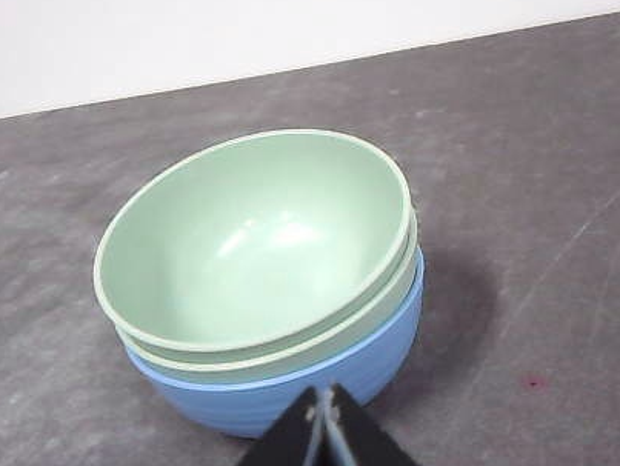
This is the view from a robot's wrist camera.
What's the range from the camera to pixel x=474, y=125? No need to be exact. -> 54 centimetres
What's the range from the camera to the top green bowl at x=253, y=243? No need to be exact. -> 37 centimetres
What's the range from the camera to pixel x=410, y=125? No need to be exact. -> 57 centimetres
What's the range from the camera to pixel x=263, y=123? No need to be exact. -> 66 centimetres
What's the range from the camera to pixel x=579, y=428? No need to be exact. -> 27 centimetres
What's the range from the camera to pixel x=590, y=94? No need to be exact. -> 53 centimetres
